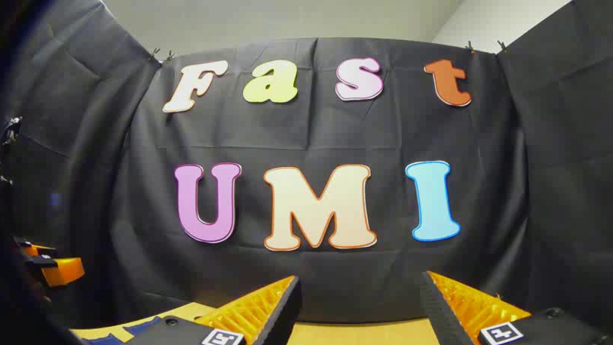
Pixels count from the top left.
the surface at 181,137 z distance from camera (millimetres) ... 924
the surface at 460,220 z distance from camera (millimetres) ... 690
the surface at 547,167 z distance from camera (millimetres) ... 600
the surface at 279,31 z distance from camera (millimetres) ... 2245
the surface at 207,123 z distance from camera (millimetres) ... 934
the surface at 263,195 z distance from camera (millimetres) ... 812
